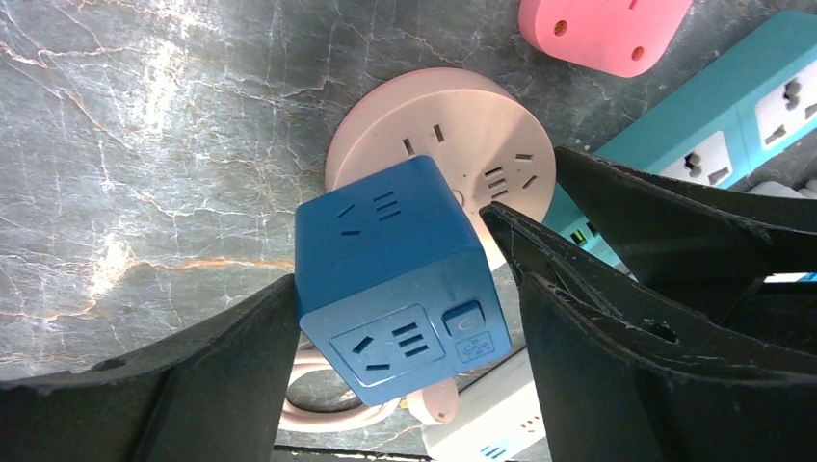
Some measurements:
Q: What is the position of the teal power strip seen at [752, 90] in inches, measured from the camera along the axes x right, y down, z forward?
A: (5.9, -2.5, 7.1)
